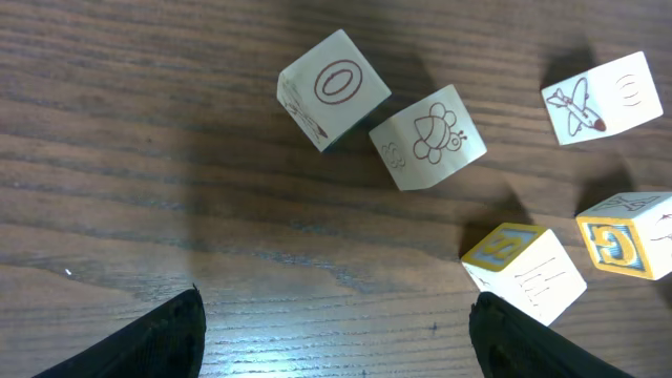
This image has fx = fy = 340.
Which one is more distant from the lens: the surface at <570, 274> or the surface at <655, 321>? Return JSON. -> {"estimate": "surface at <655, 321>"}
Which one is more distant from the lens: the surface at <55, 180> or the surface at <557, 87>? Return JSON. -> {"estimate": "surface at <557, 87>"}
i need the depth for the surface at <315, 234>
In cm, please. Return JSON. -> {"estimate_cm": 14.9}
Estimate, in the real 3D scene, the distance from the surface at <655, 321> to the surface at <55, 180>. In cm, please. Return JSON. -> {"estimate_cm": 29.7}
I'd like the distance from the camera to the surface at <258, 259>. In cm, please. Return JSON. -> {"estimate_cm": 14.4}
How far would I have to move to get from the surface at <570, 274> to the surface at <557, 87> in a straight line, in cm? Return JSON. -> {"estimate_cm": 8.9}
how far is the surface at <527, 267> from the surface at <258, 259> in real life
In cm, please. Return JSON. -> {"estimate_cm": 10.9}
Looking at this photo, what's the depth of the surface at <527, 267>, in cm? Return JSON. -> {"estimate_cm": 13.4}
